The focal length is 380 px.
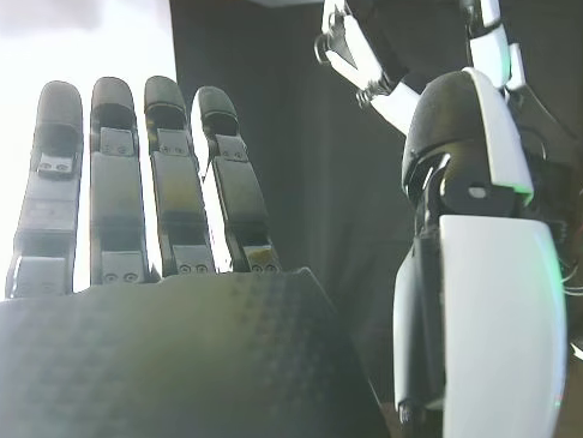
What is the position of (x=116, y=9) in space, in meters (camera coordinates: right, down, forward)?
(-0.198, -0.239, 0.436)

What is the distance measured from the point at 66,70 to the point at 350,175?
583mm

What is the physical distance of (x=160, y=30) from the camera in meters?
0.49

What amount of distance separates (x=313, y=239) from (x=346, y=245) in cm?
7.9

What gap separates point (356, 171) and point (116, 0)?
1.795ft

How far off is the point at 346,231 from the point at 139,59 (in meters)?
0.57

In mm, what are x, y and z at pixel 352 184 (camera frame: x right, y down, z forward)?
(130, -74, 851)

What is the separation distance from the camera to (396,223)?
2.939ft

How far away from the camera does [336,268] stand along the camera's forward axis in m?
0.92

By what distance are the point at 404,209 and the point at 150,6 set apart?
64.0 centimetres

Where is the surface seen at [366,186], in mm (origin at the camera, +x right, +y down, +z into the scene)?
(162, -69, 856)

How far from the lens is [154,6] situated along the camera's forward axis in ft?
1.57

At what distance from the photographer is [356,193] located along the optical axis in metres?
0.86

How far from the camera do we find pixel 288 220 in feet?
2.80

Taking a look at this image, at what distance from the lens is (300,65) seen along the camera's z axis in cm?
77.8

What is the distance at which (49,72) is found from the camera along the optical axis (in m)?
0.37

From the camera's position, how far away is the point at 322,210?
34.13 inches

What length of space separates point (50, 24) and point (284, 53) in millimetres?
479
